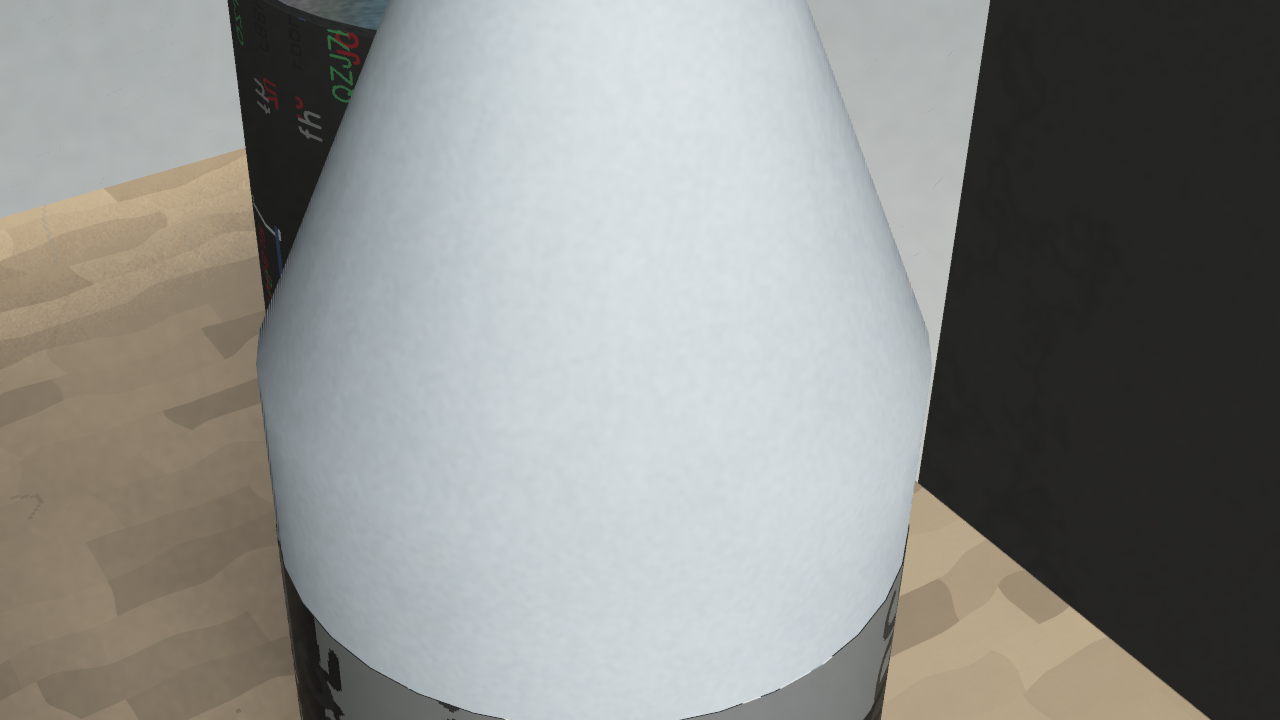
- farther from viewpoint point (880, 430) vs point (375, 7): Point (375, 7).
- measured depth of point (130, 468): 32.2 cm.
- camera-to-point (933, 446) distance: 66.1 cm.
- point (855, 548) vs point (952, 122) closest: Point (855, 548).
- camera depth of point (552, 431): 12.4 cm.
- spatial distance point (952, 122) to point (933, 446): 132.9 cm.
